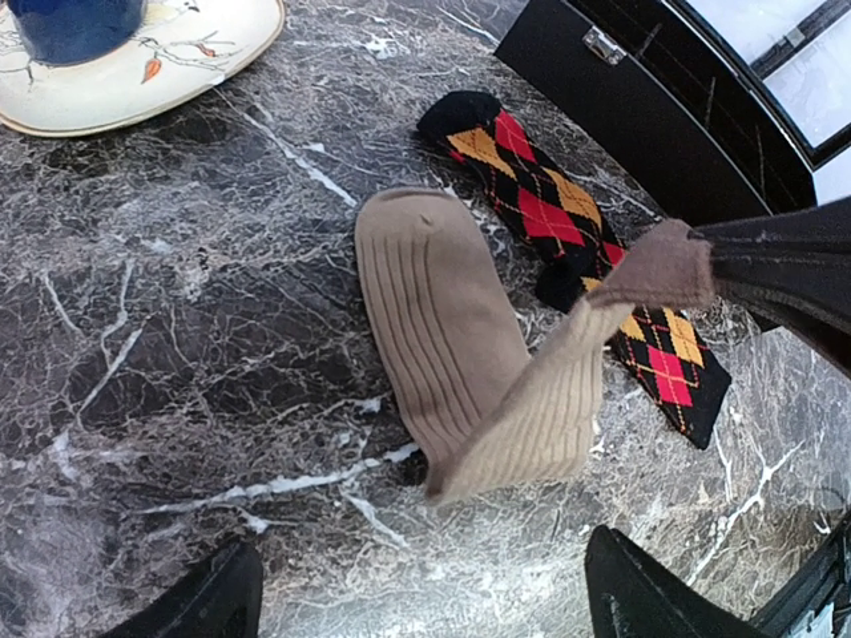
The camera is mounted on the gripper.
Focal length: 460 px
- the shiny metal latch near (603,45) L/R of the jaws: Right
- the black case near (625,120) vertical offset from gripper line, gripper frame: 4.1 inches up
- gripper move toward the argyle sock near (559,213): 3.4 inches right, then 1.5 inches up, then 8.3 inches forward
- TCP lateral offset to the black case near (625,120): 6.1 inches right
